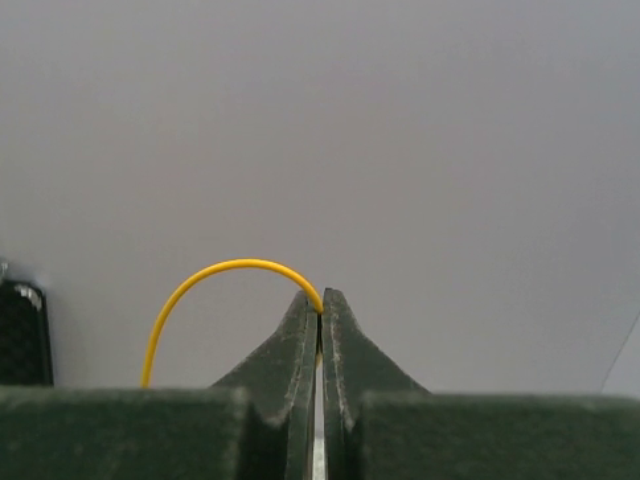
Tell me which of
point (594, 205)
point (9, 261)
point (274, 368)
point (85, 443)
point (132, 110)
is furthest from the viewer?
point (9, 261)

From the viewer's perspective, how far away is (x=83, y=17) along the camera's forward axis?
1.673ft

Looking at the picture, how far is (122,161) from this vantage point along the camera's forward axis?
0.582 metres

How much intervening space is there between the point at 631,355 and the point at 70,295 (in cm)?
73.8

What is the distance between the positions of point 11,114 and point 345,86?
36.2 cm

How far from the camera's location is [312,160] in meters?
0.576

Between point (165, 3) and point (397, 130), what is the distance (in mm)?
264

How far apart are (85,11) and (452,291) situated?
0.517m

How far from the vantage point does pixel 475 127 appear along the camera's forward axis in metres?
0.554

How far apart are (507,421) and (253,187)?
571 millimetres

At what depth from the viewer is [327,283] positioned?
2.154ft

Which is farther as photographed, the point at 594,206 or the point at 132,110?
the point at 594,206

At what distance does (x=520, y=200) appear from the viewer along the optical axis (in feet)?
1.950

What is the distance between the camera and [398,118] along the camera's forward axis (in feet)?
1.806

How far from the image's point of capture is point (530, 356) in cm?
71.0

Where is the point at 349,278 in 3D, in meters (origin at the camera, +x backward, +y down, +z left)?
(-0.652, 0.048, -0.037)

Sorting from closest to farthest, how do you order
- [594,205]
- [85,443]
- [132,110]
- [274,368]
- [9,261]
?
[85,443], [274,368], [132,110], [594,205], [9,261]

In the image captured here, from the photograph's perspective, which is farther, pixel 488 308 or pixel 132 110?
pixel 488 308

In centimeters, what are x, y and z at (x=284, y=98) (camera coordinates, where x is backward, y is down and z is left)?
(-54.3, -14.8, 3.6)

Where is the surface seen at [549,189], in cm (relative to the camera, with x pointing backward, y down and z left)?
(-58.7, -5.7, -26.2)

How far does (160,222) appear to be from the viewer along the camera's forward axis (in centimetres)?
61.8

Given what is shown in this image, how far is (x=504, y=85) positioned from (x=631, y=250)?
10.71 inches

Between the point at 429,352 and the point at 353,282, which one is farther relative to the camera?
the point at 429,352
